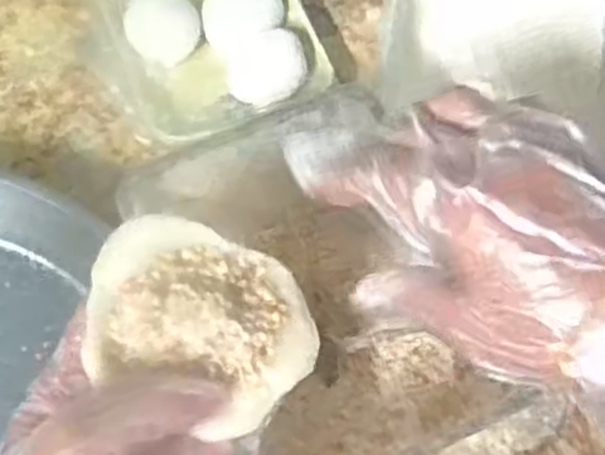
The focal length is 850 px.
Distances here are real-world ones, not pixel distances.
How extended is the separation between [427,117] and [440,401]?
0.16 m

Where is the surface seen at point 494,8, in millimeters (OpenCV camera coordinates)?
(121, -140, 555)

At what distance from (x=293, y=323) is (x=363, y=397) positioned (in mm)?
136

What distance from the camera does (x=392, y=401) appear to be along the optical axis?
1.412 ft

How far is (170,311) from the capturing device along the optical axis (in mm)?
306

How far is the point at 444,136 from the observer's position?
1.034 feet

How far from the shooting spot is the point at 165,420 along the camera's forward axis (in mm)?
286

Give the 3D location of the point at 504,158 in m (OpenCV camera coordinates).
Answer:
(0.067, -0.024, 0.296)

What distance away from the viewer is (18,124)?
532mm

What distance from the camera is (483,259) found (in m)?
0.29

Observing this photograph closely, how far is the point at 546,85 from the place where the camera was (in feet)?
1.77

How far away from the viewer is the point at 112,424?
0.27 m

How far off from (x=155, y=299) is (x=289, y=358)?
5.3 cm

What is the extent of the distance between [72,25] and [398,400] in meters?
0.33

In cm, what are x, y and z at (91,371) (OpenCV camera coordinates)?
(-7.7, 5.2, 30.5)

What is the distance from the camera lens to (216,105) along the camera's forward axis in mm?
529
